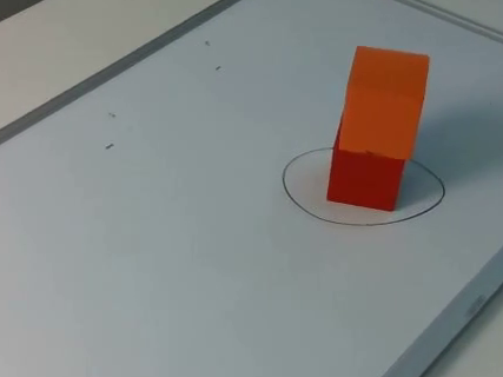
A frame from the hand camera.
(1) Roughly how long would you say the orange cube at pixel <386, 101> is? Tell me briefly.
Solution: 4.4 in or so.
(2) Planning a pinch grasp on the orange cube at pixel <386, 101>: how wide is it? Tell me briefly.
Solution: I'd put it at 2.0 in.
(3) Report the depth value at the orange cube at pixel <386, 101>. Tell me briefly.
Solution: 18.3 in, roughly.
